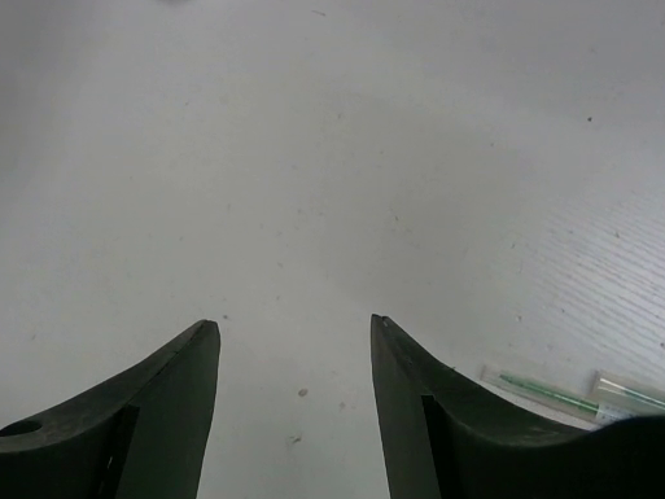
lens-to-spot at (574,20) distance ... 29.6 cm
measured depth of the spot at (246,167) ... 34.4 cm
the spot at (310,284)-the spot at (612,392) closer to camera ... the spot at (612,392)
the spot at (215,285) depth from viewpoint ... 33.0 cm
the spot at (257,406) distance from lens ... 30.2 cm
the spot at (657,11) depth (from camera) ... 28.3 cm
